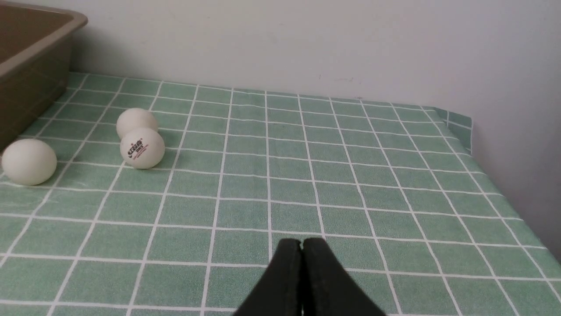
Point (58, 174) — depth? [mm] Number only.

362

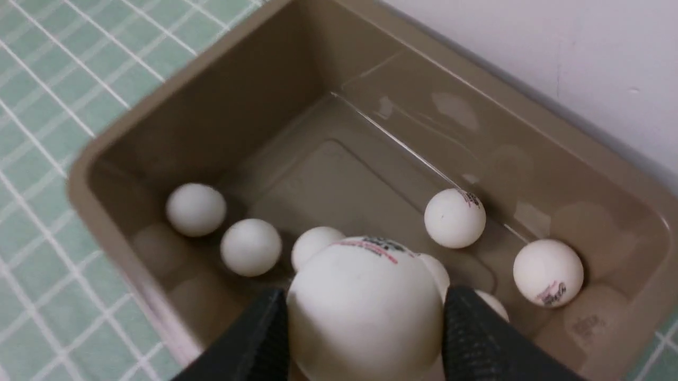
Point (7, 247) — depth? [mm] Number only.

389

